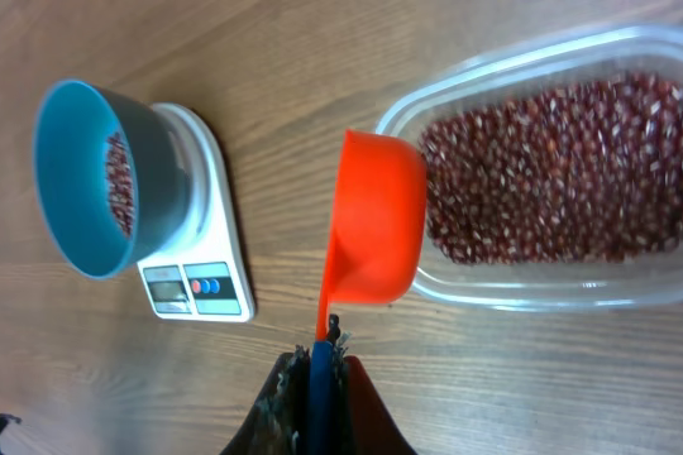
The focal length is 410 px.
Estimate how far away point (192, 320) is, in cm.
45.7
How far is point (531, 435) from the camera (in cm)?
27.4
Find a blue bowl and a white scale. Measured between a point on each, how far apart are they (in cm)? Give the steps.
Blue bowl: at (86, 113), depth ≈ 38.2 cm
White scale: at (192, 272), depth ≈ 41.1 cm
Gap in the image plane ≈ 17.8 cm
Depth gap = 41.1 − 38.2 = 2.9 cm
Total distance = √(gap in the image plane² + depth gap²) = √(17.8² + 2.9²) = 18.0 cm
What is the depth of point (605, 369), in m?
0.24
